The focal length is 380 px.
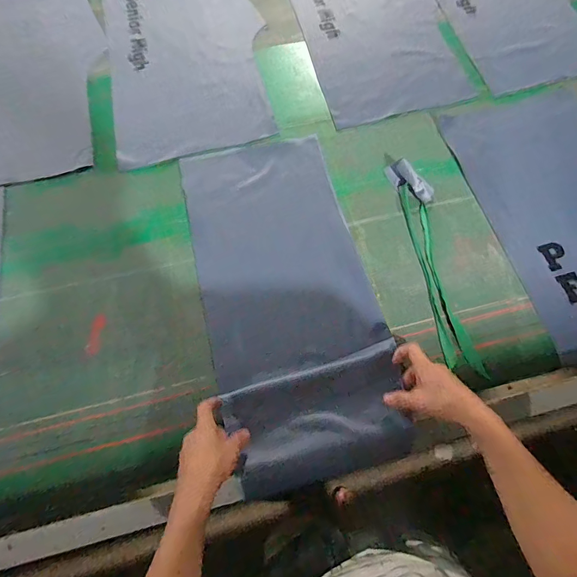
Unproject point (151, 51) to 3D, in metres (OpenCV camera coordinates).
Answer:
(-0.330, -0.575, 0.911)

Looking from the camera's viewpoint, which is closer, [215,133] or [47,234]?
[47,234]

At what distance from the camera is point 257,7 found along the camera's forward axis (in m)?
0.986

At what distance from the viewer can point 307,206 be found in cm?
75.4

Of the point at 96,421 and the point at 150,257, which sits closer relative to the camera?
the point at 96,421

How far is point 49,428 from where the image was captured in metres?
0.585

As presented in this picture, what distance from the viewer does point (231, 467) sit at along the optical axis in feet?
1.546

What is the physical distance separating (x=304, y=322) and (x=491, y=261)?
367 millimetres

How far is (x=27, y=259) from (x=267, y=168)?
48.9 centimetres

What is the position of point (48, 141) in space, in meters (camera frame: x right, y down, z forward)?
(-0.546, -0.335, 0.860)

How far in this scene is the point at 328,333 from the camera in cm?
64.6

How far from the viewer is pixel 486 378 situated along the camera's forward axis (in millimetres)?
630

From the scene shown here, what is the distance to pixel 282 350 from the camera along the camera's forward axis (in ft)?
2.097

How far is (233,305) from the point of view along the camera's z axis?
0.670 metres

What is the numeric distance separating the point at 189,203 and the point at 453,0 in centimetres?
90.6

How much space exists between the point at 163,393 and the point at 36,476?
21.1 centimetres

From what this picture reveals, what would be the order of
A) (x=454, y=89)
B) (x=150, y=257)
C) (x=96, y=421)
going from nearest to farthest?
(x=96, y=421)
(x=150, y=257)
(x=454, y=89)

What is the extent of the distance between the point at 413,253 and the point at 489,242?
0.486 feet

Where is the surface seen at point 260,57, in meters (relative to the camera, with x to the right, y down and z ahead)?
(-0.066, -0.561, 0.910)

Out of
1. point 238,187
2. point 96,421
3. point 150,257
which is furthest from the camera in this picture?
point 238,187

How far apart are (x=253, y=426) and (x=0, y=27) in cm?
114.5

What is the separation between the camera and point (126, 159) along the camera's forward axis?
0.779 m

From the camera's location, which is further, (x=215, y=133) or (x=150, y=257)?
(x=215, y=133)
